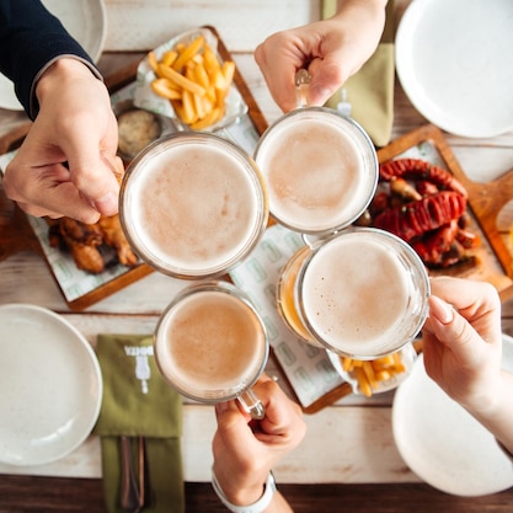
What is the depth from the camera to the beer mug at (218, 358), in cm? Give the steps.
Opposite edges: (211, 281), (211, 404)
Physical size parallel to the image plane ≈ 10.5 cm
Size in pixels = 404 - 281 = 123 px
Focal length ≈ 670 px
Depth = focal length * physical size / size in pixels = 670 * 10.5 / 123 = 57.2 cm
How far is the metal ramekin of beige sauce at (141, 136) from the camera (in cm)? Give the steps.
Opposite edges: (132, 109), (132, 159)
Physical size parallel to the image plane ≈ 4.8 cm
Size in pixels = 159 - 109 = 50 px
Depth = focal length * physical size / size in pixels = 670 * 4.8 / 50 = 64.3 cm
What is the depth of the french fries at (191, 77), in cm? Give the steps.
Opposite edges: (198, 35), (198, 130)
Physical size parallel to the image plane ≈ 8.9 cm
Size in pixels = 130 - 35 = 95 px
Depth = focal length * physical size / size in pixels = 670 * 8.9 / 95 = 62.8 cm
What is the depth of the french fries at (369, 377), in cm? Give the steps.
Opposite edges: (343, 371), (404, 365)
Physical size parallel to the image plane ≈ 5.8 cm
Size in pixels = sqrt((404 - 343)^2 + (371 - 365)^2) = 61 px
Depth = focal length * physical size / size in pixels = 670 * 5.8 / 61 = 63.7 cm
